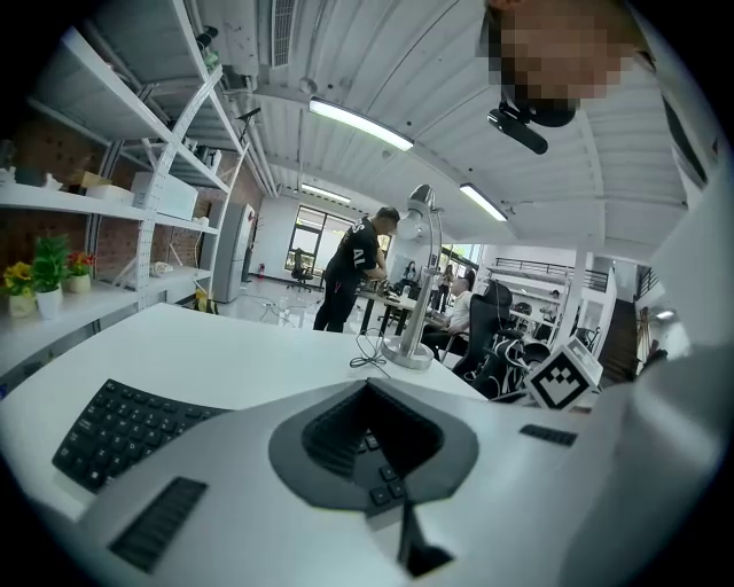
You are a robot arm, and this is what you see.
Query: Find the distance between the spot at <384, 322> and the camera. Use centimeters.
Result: Around 240.1 cm.
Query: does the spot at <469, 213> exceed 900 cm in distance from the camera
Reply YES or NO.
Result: NO.
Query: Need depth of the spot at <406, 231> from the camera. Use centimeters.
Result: Around 36.1 cm.
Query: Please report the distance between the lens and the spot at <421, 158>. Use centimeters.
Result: Around 204.0 cm.
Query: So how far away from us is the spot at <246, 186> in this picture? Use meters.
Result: Around 3.000 m.
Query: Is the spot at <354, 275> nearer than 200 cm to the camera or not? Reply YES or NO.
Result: YES.
